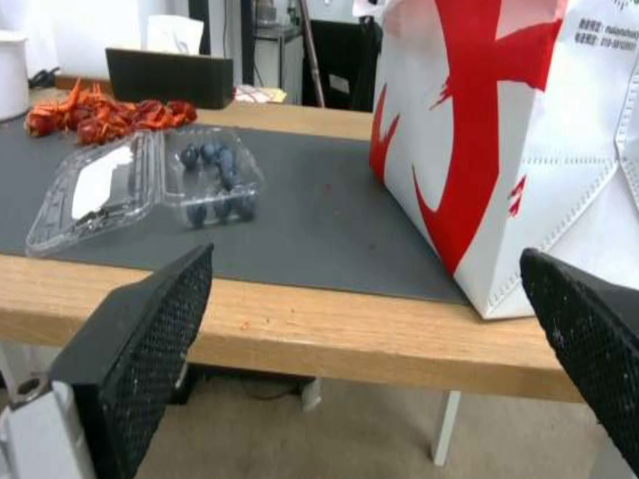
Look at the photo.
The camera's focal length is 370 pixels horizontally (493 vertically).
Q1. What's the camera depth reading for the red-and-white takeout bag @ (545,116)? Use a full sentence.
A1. From the viewpoint of this photo, the red-and-white takeout bag @ (545,116) is 22.4 centimetres away.

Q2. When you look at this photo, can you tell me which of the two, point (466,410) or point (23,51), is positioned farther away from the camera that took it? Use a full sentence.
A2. Between point (466,410) and point (23,51), the more distant from the lens is point (466,410).

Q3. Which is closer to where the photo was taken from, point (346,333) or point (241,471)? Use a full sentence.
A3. Between point (241,471) and point (346,333), the nearer to the camera turns out to be point (346,333).

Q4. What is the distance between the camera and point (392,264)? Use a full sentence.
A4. The scene depth at point (392,264) is 33.8 centimetres.

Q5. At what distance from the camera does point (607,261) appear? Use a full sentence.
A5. In this image, the depth of point (607,261) is roughly 27.9 centimetres.

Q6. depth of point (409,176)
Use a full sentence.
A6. In this image, the depth of point (409,176) is roughly 37.5 centimetres.

